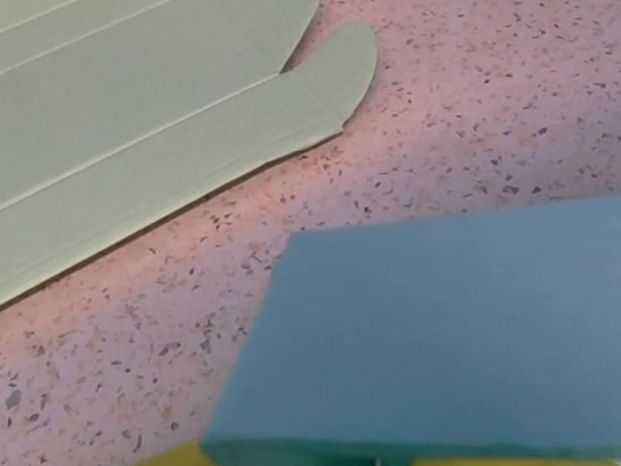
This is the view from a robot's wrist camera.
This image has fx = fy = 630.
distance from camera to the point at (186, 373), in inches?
It's roughly 6.8 inches from the lens.
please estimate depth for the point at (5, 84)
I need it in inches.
11.0 inches, roughly.
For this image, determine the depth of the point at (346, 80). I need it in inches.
Somewhere near 8.5 inches.
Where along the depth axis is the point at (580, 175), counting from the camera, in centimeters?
Depth: 18.5 centimeters.
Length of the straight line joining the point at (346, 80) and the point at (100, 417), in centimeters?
Straight line: 13.0 centimeters.
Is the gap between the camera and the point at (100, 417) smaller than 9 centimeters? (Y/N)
N
